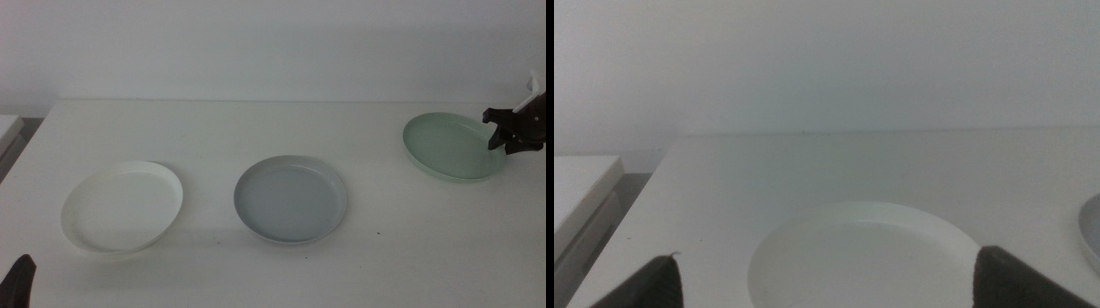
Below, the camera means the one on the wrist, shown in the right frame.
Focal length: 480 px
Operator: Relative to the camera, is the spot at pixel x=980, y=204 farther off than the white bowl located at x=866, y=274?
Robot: yes
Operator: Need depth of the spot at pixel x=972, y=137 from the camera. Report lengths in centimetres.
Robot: 61.4cm
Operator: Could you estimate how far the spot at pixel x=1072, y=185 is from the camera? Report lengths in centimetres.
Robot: 49.6cm
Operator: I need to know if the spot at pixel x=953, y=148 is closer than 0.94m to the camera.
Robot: yes
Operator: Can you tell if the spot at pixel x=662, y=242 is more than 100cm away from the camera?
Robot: no
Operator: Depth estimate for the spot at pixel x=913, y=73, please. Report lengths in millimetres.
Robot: 609mm
